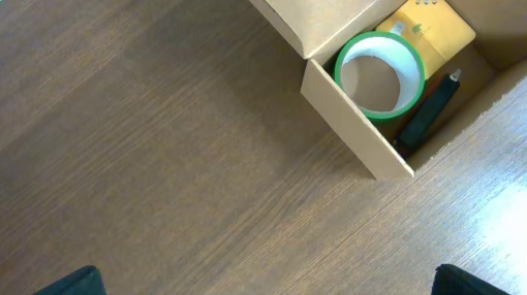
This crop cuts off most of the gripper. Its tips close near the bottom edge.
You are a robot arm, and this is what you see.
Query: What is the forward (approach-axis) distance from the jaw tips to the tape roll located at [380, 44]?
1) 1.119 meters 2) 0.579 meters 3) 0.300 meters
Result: 3
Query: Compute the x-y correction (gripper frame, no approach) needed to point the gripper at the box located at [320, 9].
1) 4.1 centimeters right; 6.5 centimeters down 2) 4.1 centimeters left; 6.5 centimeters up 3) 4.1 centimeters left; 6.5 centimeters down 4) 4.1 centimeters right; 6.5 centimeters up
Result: 4
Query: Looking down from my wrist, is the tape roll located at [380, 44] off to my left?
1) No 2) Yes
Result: 1
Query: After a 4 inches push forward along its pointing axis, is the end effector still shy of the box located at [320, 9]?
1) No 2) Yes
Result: 2
